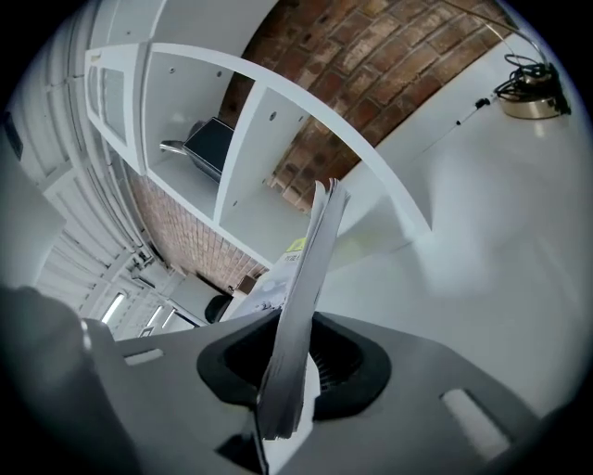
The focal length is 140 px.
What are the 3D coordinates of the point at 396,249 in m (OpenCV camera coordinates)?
(0.139, 0.011, 0.173)

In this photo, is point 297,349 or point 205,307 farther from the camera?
point 205,307

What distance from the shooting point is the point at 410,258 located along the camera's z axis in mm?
145

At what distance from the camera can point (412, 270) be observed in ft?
0.441

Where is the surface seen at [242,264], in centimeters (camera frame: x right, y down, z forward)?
(-43.8, 19.0, 108.1)

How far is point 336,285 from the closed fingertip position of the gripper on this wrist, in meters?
0.153

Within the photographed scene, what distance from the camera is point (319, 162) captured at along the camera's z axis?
40.3cm

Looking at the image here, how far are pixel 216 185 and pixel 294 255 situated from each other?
0.280 m

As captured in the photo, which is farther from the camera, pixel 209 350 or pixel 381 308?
pixel 381 308

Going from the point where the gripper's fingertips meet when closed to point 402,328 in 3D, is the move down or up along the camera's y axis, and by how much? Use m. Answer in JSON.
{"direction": "down", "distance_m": 0.034}

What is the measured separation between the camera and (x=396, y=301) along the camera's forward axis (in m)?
0.131

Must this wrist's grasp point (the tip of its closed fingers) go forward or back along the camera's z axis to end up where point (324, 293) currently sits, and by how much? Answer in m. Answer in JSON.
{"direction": "forward", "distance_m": 0.144}

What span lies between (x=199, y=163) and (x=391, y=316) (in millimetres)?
370

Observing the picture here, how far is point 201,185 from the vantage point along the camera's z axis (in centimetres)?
28.5

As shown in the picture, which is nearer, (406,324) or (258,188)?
(406,324)

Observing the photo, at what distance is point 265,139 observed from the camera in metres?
0.187

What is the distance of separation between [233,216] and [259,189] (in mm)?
128

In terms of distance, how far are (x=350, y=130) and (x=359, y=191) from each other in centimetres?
24.3

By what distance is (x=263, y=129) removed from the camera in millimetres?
157

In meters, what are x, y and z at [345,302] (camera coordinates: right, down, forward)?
(0.073, 0.093, 0.197)

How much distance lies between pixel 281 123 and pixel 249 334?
0.878ft

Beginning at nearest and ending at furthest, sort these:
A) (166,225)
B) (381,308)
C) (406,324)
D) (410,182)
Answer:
(406,324)
(381,308)
(410,182)
(166,225)

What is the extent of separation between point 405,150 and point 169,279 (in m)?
3.411

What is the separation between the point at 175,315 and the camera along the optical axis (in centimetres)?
350.3

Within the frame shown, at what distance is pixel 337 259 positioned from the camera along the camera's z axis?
0.819 ft

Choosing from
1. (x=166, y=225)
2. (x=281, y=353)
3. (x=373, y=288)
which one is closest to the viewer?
(x=281, y=353)

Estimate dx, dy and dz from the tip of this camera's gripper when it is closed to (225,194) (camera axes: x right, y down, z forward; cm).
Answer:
(-10.7, -12.8, 9.9)
